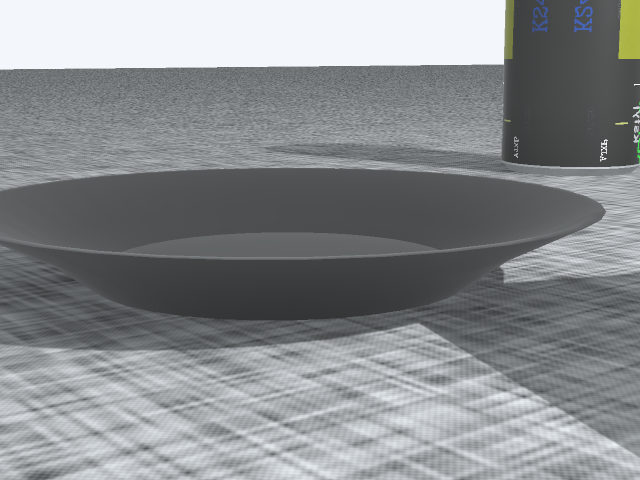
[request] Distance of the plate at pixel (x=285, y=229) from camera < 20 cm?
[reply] Nope
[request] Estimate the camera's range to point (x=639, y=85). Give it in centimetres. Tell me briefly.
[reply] The z-distance from the camera to point (x=639, y=85) is 55.3 cm.
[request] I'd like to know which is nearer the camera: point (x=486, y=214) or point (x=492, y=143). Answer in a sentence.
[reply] Looking at point (x=486, y=214) and point (x=492, y=143), the camera sits closer to point (x=486, y=214).
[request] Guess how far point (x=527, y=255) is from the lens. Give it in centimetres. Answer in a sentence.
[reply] The distance from the camera to point (x=527, y=255) comes out to 33.5 cm.
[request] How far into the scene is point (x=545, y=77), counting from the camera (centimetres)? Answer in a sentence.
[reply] Seen from the camera, point (x=545, y=77) lies at a depth of 54.6 cm.
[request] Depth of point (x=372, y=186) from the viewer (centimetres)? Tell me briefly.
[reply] Point (x=372, y=186) is at a depth of 37.3 cm.
